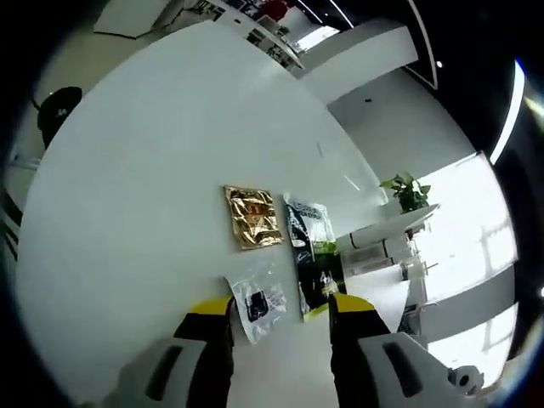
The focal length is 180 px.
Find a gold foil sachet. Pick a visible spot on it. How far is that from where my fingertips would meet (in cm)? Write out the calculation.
Where the fingertips would meet: pixel (276, 284), depth ≈ 12.4 cm
Gold foil sachet: pixel (252, 217), depth ≈ 17.0 cm
Forward = object depth - fingertip depth = 17.0 - 12.4 = 4.6 cm
Right of the fingertips ≈ -2.3 cm
Down from the fingertips ≈ -4.9 cm
Distance = √(forward² + right² + down²) = √(4.6² + (-2.3)² + (-4.9)²) = 7.1 cm
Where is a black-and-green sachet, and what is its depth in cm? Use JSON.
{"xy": [315, 260], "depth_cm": 21.5}
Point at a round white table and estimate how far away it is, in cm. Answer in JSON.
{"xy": [127, 195], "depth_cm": 8.7}
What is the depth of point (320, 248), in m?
0.233
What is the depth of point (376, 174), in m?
2.324
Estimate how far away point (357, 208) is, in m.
0.471
